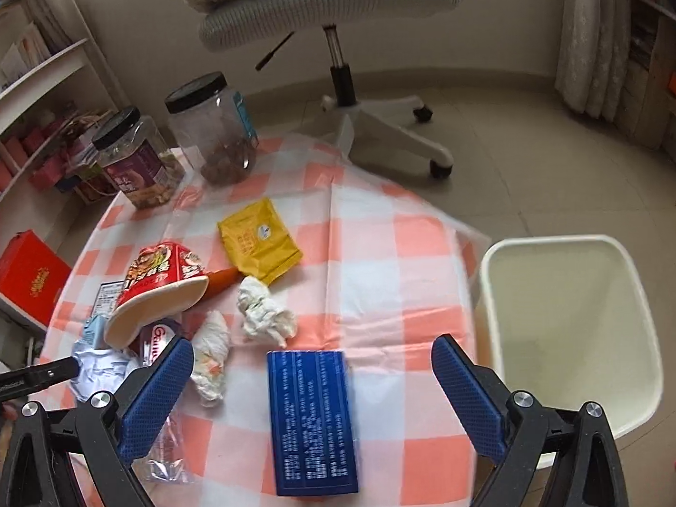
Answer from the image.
With the gripper opened to 15 centimetres, will the yellow packet at pixel [259, 246] fit between the fingers? Return a boolean.
Answer:
True
What's the z-distance of the blue box at pixel [312, 441] from the camera in cm? Answer in a sentence.
Answer:
The z-distance from the camera to the blue box at pixel [312, 441] is 16.5 centimetres.
Looking at this photo, what's the depth of the white bin at pixel [545, 280] in cm? Answer in a sentence.
Answer:
Along the camera's viewing axis, the white bin at pixel [545, 280] is 26.2 centimetres out.
